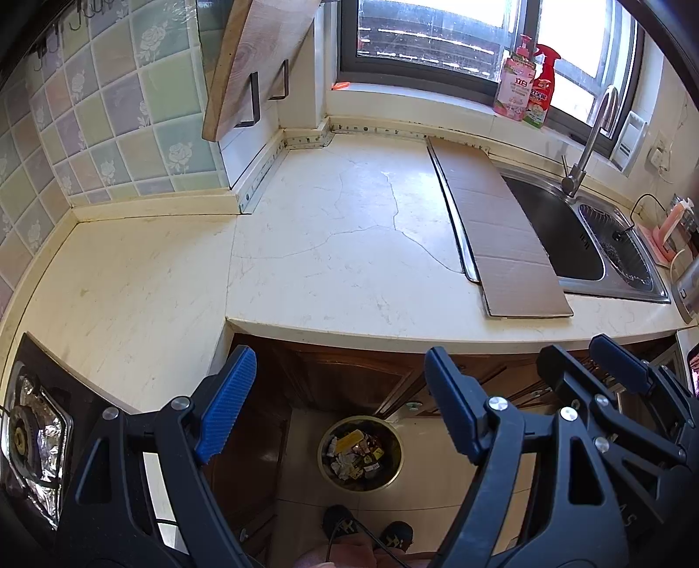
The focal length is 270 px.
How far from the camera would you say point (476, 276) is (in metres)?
0.352

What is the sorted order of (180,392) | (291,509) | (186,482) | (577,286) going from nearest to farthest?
(186,482) < (180,392) < (577,286) < (291,509)

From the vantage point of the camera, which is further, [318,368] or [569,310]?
[318,368]

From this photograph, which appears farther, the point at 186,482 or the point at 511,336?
the point at 511,336

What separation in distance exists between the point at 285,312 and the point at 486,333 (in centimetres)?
24.9

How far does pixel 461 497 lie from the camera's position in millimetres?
697

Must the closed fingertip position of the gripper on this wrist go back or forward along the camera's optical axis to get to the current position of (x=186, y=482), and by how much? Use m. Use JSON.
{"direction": "back", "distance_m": 0.083}

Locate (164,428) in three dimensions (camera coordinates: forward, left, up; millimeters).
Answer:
(64, 60, -49)

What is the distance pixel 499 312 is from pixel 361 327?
0.599 ft

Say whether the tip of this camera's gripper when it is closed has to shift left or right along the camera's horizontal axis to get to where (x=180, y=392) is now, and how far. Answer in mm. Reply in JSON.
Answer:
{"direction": "left", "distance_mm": 182}

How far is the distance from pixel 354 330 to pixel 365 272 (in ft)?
0.290

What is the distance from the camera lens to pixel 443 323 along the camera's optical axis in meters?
0.308

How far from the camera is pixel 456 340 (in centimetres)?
29.6

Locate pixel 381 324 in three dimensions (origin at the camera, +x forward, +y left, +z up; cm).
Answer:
(30.7, -4.0, -5.0)

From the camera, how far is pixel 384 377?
441 millimetres

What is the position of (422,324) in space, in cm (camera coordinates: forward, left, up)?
(30.8, -9.0, -5.1)

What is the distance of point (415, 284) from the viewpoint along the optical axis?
0.347 m

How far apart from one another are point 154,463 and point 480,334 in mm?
408

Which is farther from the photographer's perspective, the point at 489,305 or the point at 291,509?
the point at 291,509

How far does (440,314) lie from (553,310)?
0.630ft

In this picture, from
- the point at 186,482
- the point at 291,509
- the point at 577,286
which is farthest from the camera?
the point at 291,509

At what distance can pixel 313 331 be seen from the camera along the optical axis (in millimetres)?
305

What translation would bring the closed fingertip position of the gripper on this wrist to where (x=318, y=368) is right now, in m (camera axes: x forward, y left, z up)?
(0.322, 0.049, -0.117)

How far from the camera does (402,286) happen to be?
34.4cm

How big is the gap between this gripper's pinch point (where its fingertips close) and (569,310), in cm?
39.3

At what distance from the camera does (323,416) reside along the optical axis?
2.991 feet

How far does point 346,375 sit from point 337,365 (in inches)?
1.75
